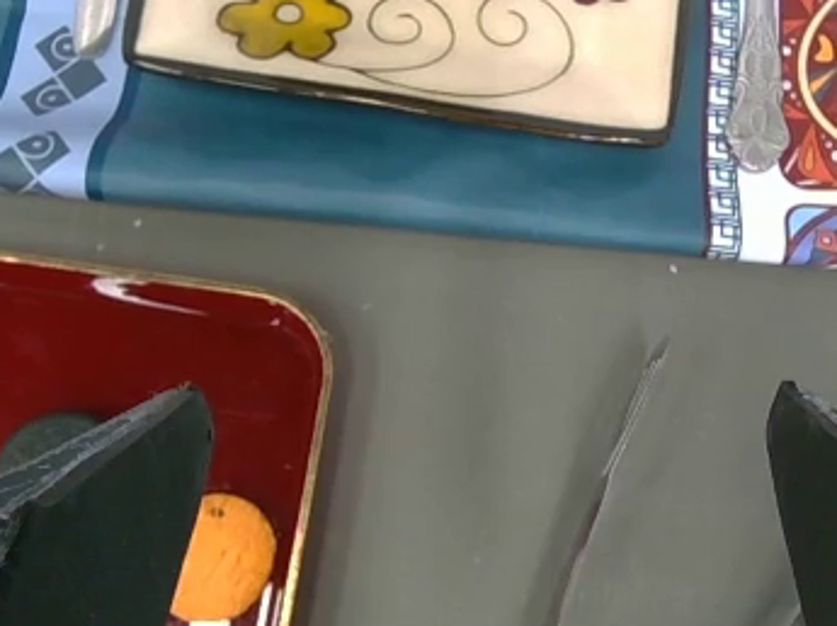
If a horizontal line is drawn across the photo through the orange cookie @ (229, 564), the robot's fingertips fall above it.
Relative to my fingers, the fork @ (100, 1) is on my left.
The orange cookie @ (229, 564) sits 20.9 centimeters from the gripper's fingertips.
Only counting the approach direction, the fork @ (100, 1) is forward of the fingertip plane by 24.9 centimeters.
